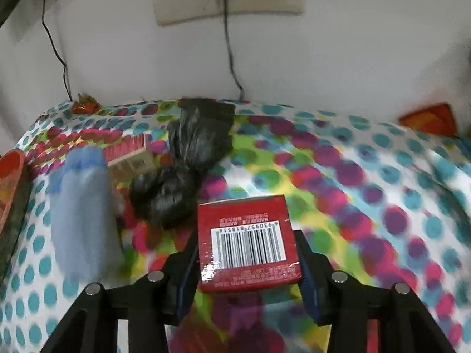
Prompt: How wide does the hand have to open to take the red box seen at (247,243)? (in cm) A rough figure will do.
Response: 4

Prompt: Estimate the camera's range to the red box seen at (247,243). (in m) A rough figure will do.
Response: 0.09

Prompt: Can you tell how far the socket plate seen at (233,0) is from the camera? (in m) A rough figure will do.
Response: 0.17

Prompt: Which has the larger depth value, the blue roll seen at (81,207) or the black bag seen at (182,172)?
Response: black bag

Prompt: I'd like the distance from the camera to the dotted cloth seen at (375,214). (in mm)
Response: 149

